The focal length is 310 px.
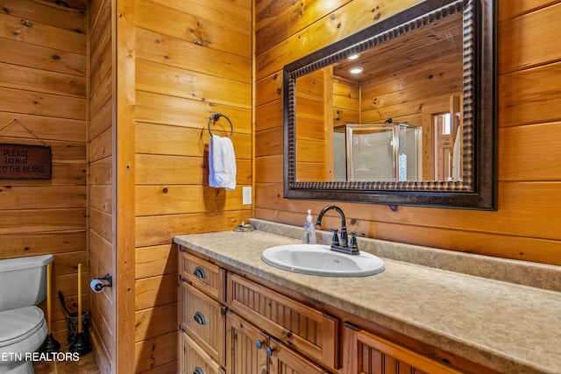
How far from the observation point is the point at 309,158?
1684mm

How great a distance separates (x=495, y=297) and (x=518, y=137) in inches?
19.2

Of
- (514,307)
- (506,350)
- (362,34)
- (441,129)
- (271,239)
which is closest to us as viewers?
(506,350)

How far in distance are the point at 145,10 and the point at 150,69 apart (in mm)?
312

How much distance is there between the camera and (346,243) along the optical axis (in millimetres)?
1292

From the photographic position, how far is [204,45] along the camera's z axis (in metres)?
1.85

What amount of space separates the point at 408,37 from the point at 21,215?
100 inches

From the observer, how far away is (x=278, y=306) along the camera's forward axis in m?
1.02

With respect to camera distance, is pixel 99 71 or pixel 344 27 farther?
pixel 99 71

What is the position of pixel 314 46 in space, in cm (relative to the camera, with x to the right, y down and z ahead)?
(18, -74, 165)

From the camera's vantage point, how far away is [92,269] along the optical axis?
2.19 meters

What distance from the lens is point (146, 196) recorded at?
5.42ft

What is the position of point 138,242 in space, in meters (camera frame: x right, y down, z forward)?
(-0.74, 0.29, 1.62)

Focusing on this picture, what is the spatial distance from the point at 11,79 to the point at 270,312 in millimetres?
2337

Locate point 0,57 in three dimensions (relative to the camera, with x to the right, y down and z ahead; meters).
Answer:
(-1.84, -0.85, 2.05)

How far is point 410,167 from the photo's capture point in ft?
4.01

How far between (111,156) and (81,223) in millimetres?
1013

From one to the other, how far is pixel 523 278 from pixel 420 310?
42 centimetres

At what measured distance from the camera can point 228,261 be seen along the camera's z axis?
125 centimetres

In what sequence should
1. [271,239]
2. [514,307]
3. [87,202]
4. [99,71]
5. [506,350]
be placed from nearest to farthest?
[506,350]
[514,307]
[271,239]
[99,71]
[87,202]

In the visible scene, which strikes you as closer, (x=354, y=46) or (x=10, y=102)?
(x=354, y=46)

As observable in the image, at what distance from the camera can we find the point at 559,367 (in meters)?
0.50

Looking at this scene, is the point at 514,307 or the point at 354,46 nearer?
the point at 514,307
